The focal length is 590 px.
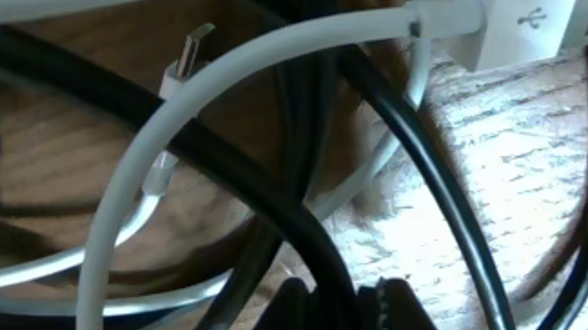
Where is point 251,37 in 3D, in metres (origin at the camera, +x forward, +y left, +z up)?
(0.094, 0.007, 0.020)

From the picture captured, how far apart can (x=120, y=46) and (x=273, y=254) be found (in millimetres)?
43

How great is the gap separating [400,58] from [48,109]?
60 mm

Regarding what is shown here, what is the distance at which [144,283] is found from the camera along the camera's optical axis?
0.12 m

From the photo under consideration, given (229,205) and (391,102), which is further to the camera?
(229,205)

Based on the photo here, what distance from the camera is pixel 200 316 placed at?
0.12 m

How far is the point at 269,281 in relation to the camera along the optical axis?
11.9cm

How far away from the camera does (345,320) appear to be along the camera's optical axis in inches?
3.36

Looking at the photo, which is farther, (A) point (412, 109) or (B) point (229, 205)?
(B) point (229, 205)

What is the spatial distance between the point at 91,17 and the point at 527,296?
0.315 ft

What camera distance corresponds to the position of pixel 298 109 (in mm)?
93

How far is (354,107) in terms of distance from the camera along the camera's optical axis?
99 millimetres

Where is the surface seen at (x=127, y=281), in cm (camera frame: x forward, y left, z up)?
(12.1, 3.2, -2.2)

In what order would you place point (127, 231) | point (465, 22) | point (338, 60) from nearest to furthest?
1. point (465, 22)
2. point (338, 60)
3. point (127, 231)

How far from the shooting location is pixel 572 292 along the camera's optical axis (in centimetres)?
10.9

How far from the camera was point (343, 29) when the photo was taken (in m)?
0.06

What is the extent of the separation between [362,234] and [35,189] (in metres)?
0.06

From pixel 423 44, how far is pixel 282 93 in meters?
0.02

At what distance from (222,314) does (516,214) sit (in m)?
0.06

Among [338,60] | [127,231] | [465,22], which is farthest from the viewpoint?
[127,231]

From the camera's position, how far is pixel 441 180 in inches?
3.63

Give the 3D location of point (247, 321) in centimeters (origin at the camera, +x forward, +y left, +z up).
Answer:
(12.5, 0.9, -3.2)

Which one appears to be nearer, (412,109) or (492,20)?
(492,20)
